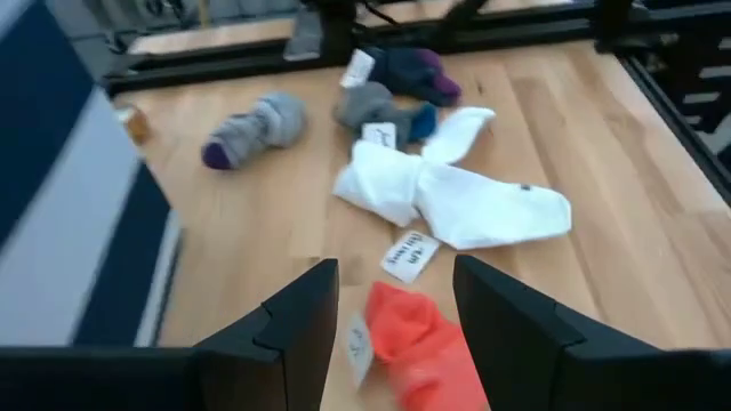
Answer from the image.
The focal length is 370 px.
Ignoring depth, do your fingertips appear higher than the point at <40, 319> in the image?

yes

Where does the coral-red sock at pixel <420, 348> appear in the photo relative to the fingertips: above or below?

below

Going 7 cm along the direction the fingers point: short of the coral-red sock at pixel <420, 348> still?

yes

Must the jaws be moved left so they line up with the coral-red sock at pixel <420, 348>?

no

